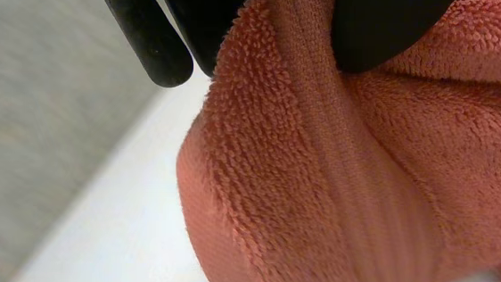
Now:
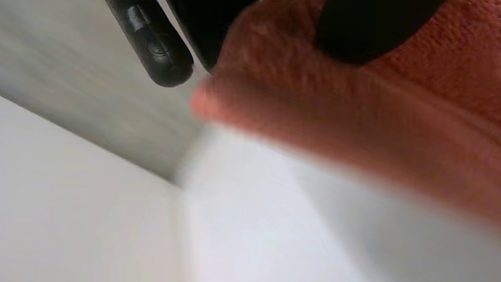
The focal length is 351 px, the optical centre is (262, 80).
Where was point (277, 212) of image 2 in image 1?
out of view
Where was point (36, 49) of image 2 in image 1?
out of view
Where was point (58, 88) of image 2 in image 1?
out of view
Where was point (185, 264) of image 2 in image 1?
out of view
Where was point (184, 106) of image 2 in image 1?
[14, 234]
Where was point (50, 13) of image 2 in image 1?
out of view
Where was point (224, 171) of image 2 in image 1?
out of view
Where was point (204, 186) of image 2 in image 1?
out of view
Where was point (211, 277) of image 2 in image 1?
out of view
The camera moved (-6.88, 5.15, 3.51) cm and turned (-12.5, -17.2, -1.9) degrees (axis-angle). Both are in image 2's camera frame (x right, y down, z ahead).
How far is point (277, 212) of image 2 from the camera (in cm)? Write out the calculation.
Match in image 1: out of view, so can't triangulate
Depth by eye ≈ 37.8 cm
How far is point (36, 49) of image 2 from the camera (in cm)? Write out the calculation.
Match in image 1: out of view, so can't triangulate
Depth by eye ≈ 55.0 cm
